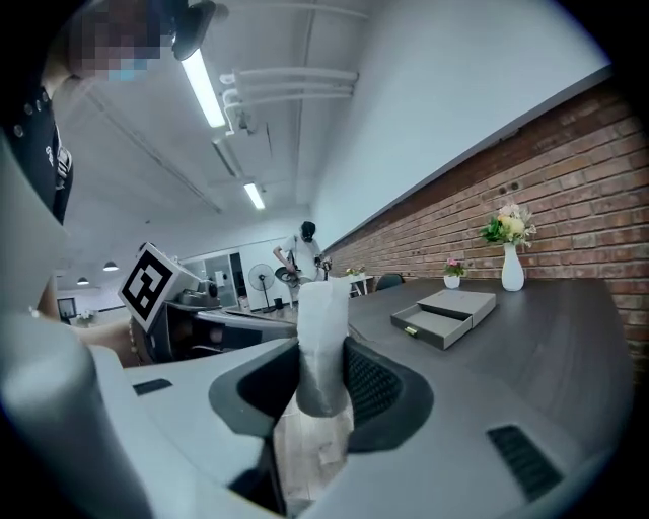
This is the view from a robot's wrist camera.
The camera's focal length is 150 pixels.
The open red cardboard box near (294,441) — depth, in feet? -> This image doesn't seem to have an open red cardboard box in it.
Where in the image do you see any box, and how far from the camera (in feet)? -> (443,313), 1.4 feet
